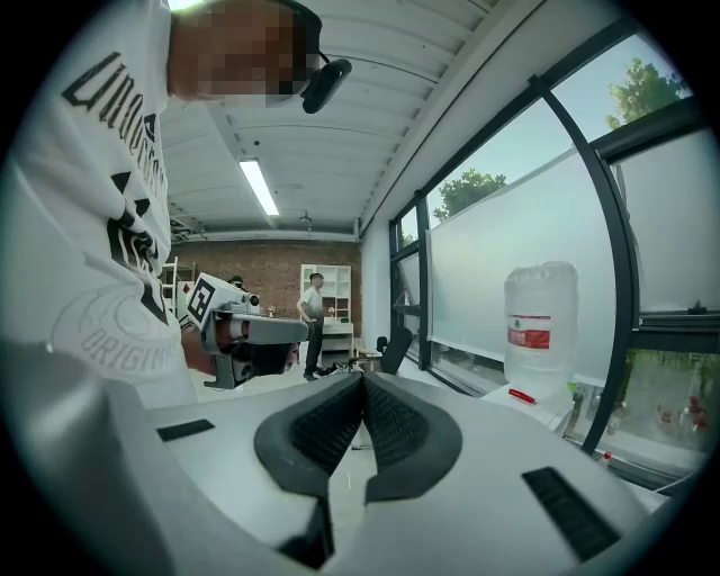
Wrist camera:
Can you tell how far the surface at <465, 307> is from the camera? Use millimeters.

It's roughly 1392 millimeters from the lens.

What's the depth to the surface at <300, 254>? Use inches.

Maybe 134.5 inches.

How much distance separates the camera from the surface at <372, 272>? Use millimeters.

2943 millimeters from the camera.

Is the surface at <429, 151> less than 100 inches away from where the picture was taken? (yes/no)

Yes.

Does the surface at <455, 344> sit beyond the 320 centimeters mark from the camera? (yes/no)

No.

